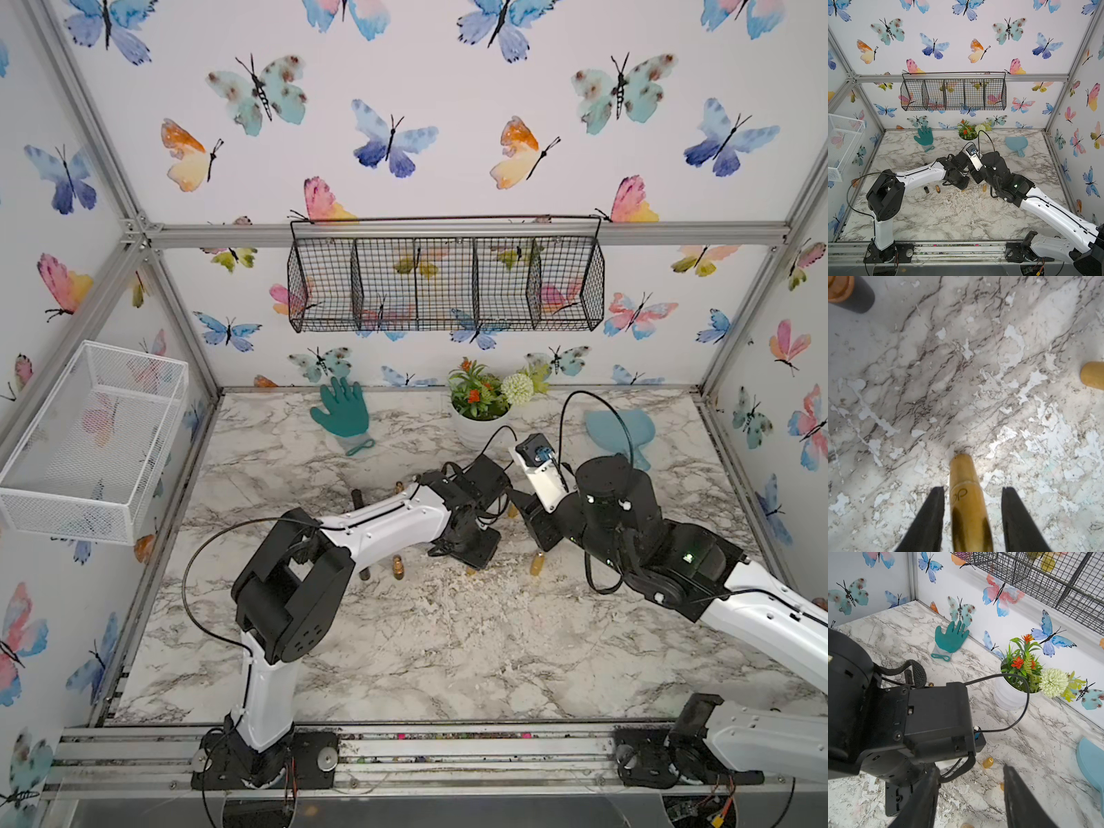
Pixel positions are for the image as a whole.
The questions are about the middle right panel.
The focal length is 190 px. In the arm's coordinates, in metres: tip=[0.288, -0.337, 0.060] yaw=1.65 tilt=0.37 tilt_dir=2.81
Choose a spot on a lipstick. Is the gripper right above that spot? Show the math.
Lipstick: pixel (969, 508)
Spot straight below the gripper: (971, 494)
Error right in the picture ≈ -0.002 m
Error up in the picture ≈ -0.003 m
Picture right, in the arm's axes = (cos(yaw), sin(yaw)) = (cos(1.65), sin(1.65)) = (-0.079, 0.997)
Picture up, in the arm's axes = (-sin(yaw), cos(yaw)) = (-0.997, -0.079)
Move = error right × picture right + error up × picture up = -0.002 × (-0.079, 0.997) + (-0.003) × (-0.997, -0.079) = (0.003, -0.002) m
Goal = tip + move = (0.288, -0.337) + (0.003, -0.002) = (0.291, -0.339) m
Distance to move = √(0.003² + (-0.002)²) = 0.004 m
Lined up (within 0.02 m)? 0.004 < 0.02, so yes
